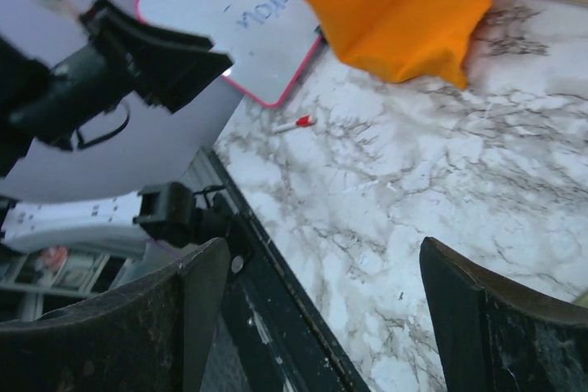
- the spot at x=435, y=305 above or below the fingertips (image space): below
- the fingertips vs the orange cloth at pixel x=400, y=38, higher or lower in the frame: lower
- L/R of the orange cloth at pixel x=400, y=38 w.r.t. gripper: right
